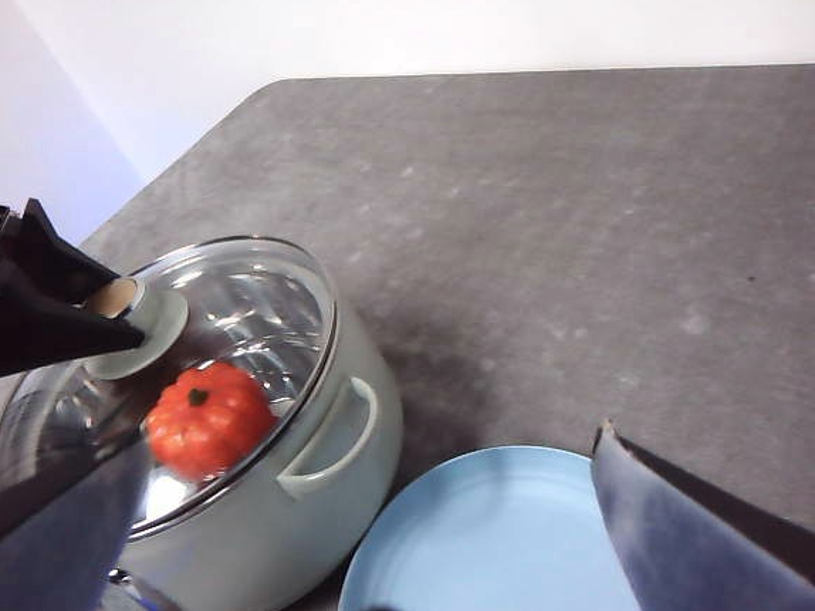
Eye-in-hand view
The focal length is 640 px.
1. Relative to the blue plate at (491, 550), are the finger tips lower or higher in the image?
Higher.
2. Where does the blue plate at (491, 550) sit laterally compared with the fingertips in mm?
Right by 74 mm.
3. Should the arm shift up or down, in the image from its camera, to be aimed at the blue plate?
Down.
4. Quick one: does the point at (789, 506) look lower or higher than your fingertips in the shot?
Lower.
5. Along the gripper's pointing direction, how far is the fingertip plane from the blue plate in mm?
198 mm.
